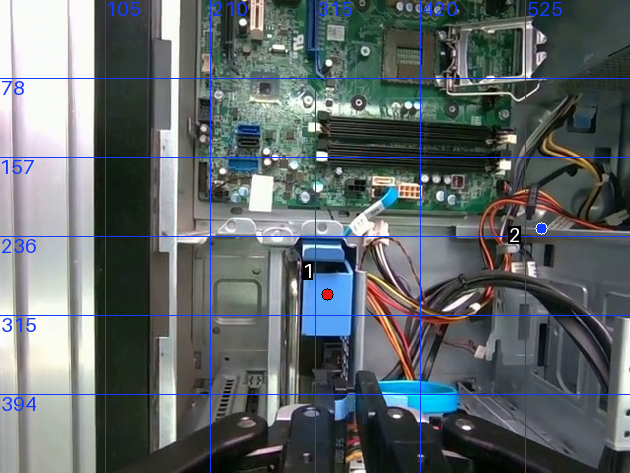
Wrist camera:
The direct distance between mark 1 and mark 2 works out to 20.9 centimeters.
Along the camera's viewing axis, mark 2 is 28.7 centimeters out.
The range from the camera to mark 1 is 16.0 centimeters.
